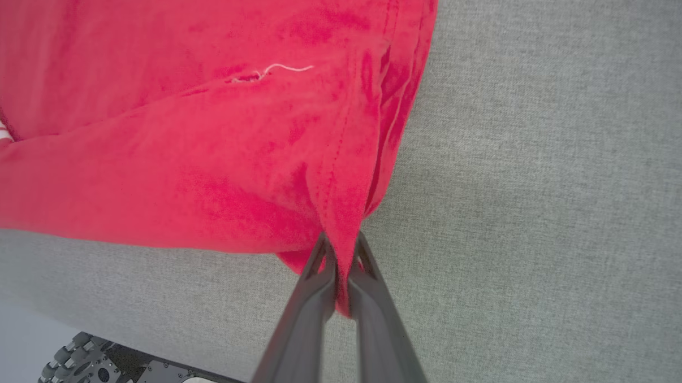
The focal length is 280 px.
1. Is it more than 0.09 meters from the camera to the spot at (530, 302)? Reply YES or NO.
YES
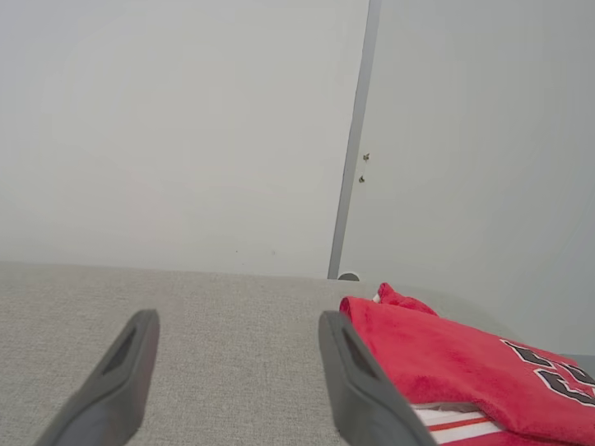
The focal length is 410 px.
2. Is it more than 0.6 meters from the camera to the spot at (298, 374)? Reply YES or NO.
NO
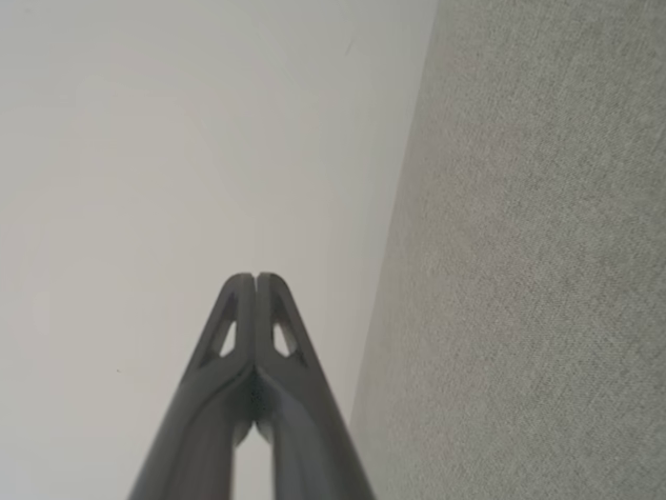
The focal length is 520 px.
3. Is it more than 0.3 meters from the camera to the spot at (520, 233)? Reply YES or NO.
NO
